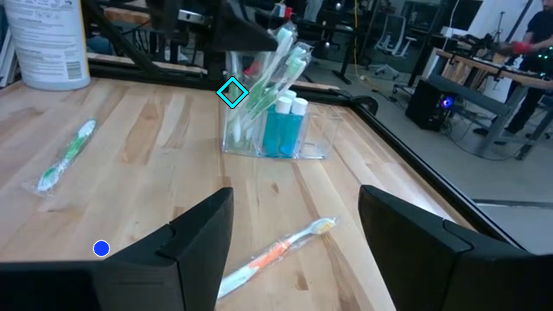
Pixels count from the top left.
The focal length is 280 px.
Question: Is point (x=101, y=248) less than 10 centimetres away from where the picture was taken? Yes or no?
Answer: No

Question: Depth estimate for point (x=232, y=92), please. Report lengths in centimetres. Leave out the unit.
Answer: 40.5

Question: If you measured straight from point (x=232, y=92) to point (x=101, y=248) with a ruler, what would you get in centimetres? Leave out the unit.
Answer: 25.0

